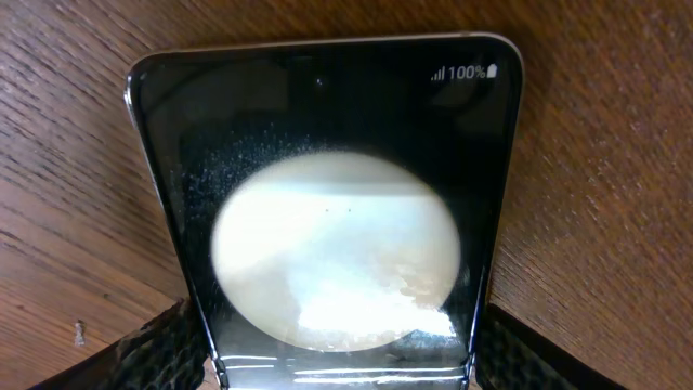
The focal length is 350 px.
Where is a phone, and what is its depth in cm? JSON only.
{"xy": [326, 218], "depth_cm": 7.8}
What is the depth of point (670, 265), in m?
0.096
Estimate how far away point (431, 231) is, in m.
0.079
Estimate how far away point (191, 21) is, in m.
0.069
